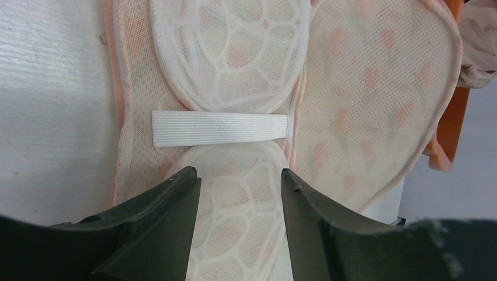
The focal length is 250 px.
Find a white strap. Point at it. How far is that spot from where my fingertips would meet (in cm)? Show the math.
Where the fingertips would meet: at (238, 172), depth: about 14.9 cm
White strap: at (181, 128), depth: about 17.1 cm
Ahead = object depth - fingertip depth = 17.1 - 14.9 = 2.2 cm
Right of the fingertips: about -3.9 cm
Down from the fingertips: about -2.7 cm
Total distance = sqrt(ahead^2 + right^2 + down^2) = sqrt(2.2^2 + (-3.9)^2 + (-2.7)^2) = 5.2 cm
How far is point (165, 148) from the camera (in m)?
0.17
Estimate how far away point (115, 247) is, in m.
0.06
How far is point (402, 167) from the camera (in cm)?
31.6
